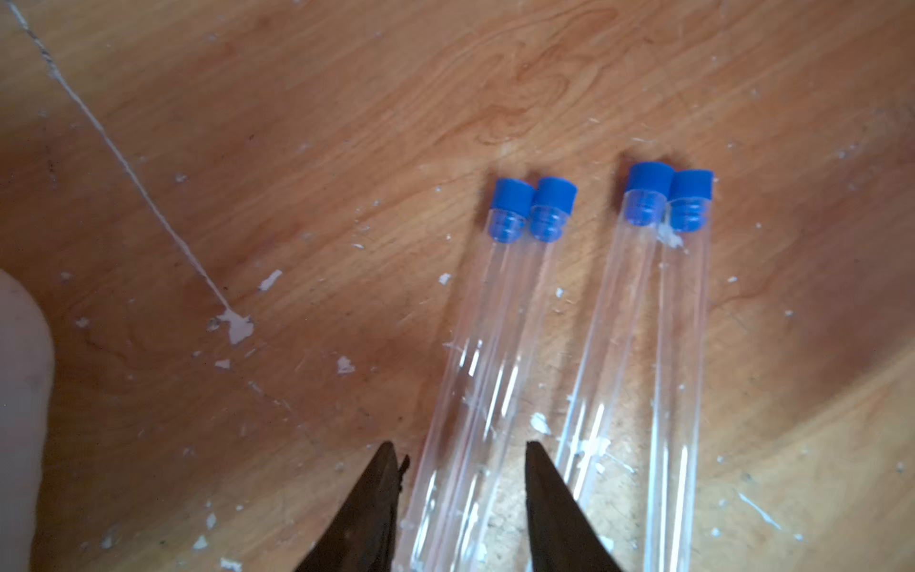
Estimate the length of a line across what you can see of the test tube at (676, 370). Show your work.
Actual size: about 1.9 cm
Edge pixels: (656, 370), (702, 372)
Size in the image = sqrt((702 - 656)^2 + (372 - 370)^2) = 46 px
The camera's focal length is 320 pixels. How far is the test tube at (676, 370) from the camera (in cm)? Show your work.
Distance from the camera = focal length * actual size / size in the image = 320 * 1.9 / 46 = 13.2 cm
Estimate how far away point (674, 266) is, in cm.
13.4
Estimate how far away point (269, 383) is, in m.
0.123
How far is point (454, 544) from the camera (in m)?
0.123
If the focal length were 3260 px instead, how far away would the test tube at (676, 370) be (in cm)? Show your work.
Distance from the camera = focal length * actual size / size in the image = 3260 * 1.9 / 46 = 134.7 cm
